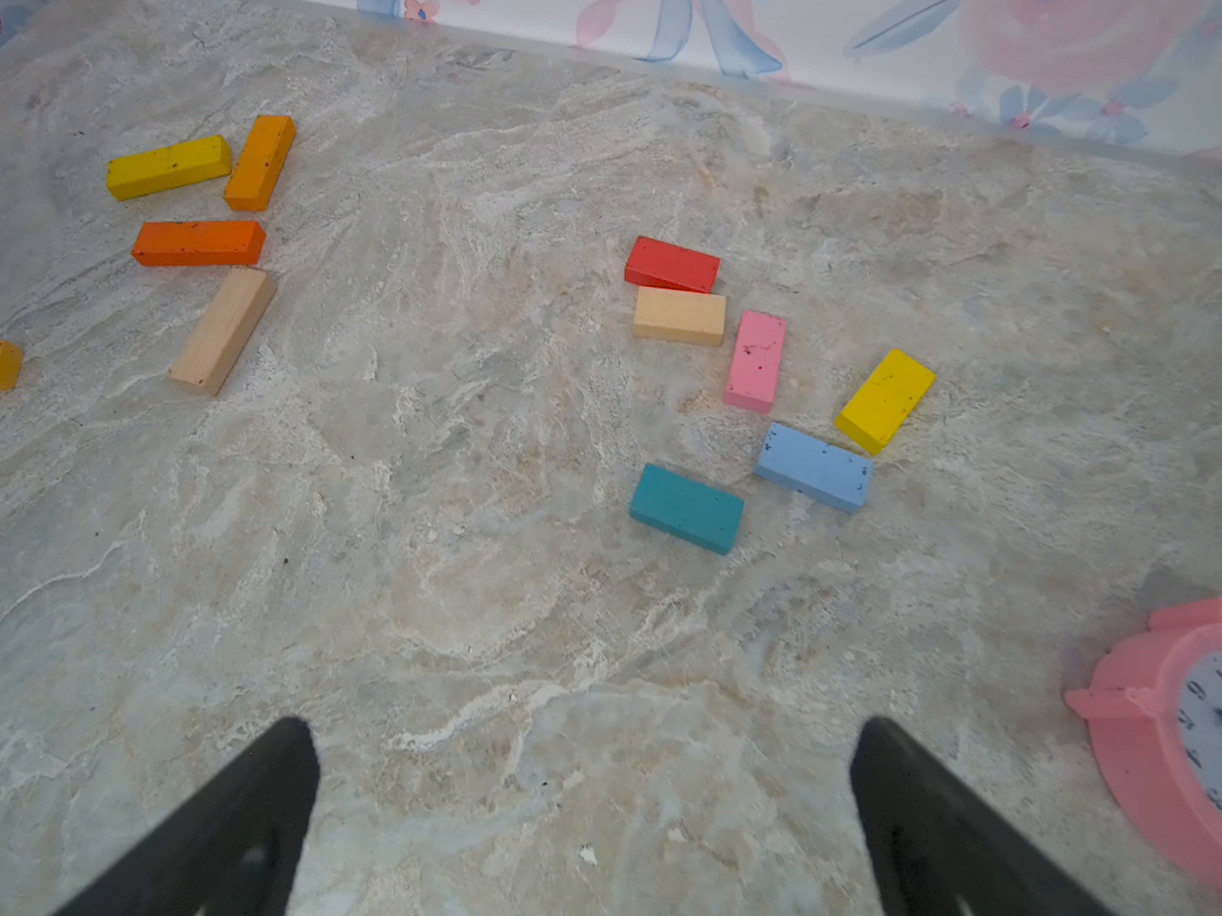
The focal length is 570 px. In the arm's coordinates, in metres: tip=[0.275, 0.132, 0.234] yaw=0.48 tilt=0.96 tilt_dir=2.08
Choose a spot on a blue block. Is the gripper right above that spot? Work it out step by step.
Blue block: pixel (679, 505)
Spot straight below the gripper: (607, 752)
Offset right in the image ~ 0.041 m
Offset up in the image ~ 0.117 m
Image right, in the arm's axes = (cos(yaw), sin(yaw)) = (cos(0.48), sin(0.48)) = (0.887, 0.462)
Image up, in the arm's axes = (-sin(yaw), cos(yaw)) = (-0.462, 0.887)
Move = offset right * image right + offset up * image up = 0.041 * (0.887, 0.462) + 0.117 * (-0.462, 0.887) = (-0.018, 0.123) m
Goal = tip + move = (0.275, 0.132) + (-0.018, 0.123) = (0.257, 0.255) m
Distance to move = sqrt((-0.018)**2 + 0.123**2) = 0.124 m
Lined up (within 0.02 m)? 0.124 >= 0.02, so no
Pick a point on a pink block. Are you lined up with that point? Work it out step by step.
Pink block: pixel (753, 377)
Spot straight below the gripper: (607, 752)
Offset right in the image ~ 0.092 m
Offset up in the image ~ 0.196 m
Image right, in the arm's axes = (cos(yaw), sin(yaw)) = (cos(0.48), sin(0.48)) = (0.887, 0.462)
Image up, in the arm's axes = (-sin(yaw), cos(yaw)) = (-0.462, 0.887)
Move = offset right * image right + offset up * image up = 0.092 * (0.887, 0.462) + 0.196 * (-0.462, 0.887) = (-0.009, 0.216) m
Goal = tip + move = (0.275, 0.132) + (-0.009, 0.216) = (0.266, 0.348) m
Distance to move = sqrt((-0.009)**2 + 0.216**2) = 0.216 m
Lined up (within 0.02 m)? 0.216 >= 0.02, so no
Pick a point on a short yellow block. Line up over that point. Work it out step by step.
Short yellow block: pixel (873, 417)
Spot straight below the gripper: (607, 752)
Offset right in the image ~ 0.161 m
Offset up in the image ~ 0.169 m
Image right, in the arm's axes = (cos(yaw), sin(yaw)) = (cos(0.48), sin(0.48)) = (0.887, 0.462)
Image up, in the arm's axes = (-sin(yaw), cos(yaw)) = (-0.462, 0.887)
Move = offset right * image right + offset up * image up = 0.161 * (0.887, 0.462) + 0.169 * (-0.462, 0.887) = (0.065, 0.224) m
Goal = tip + move = (0.275, 0.132) + (0.065, 0.224) = (0.340, 0.356) m
Distance to move = sqrt(0.065**2 + 0.224**2) = 0.233 m
Lined up already (within 0.02 m)? 0.233 >= 0.02, so no
